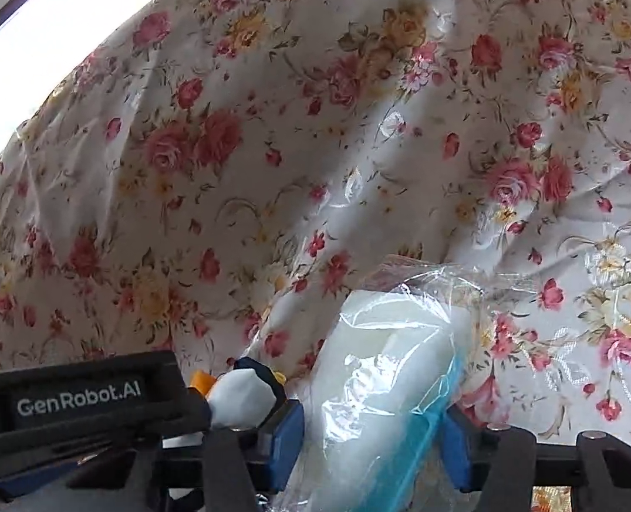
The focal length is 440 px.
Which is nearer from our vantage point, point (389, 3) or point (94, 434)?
point (94, 434)

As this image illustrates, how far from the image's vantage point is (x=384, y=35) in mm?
212

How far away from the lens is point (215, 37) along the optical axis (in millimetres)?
217

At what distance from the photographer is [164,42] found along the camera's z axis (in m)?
0.219

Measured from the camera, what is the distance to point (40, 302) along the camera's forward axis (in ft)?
0.807

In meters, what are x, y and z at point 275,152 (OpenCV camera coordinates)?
(-0.022, -0.055, 0.227)

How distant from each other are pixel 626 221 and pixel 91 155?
0.298 metres

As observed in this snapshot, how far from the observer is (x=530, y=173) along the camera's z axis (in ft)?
0.678

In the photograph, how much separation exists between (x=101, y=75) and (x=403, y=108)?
0.177m

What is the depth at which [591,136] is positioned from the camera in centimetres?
21.2

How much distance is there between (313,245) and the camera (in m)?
0.215

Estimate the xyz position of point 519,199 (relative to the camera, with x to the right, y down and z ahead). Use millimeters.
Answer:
(103, -31, 206)

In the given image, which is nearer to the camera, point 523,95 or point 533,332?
point 533,332

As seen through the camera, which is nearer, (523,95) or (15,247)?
(523,95)

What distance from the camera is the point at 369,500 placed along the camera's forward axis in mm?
105

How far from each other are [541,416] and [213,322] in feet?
0.581

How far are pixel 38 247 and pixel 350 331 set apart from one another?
0.214 meters
